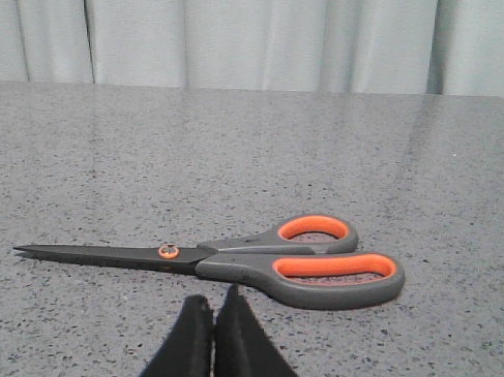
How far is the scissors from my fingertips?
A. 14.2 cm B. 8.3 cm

A

